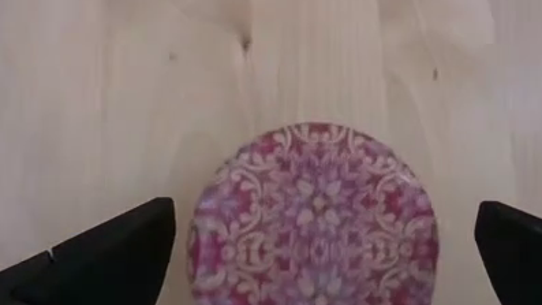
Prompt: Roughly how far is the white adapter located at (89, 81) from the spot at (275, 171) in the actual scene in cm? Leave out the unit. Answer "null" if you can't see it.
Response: null

Prompt: What's the distance from my viewpoint to the spot at (63, 51) in cm? Leave out the unit.
Response: 14.8

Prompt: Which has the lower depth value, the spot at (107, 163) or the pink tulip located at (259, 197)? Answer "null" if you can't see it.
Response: null

Prompt: If I'm looking through this camera, how far away is the pink patterned holder located at (313, 252) in cm? Leave out the unit. Answer "null" if you can't see it.
Response: 11.5

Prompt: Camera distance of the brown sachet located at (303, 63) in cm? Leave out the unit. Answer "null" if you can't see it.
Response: null

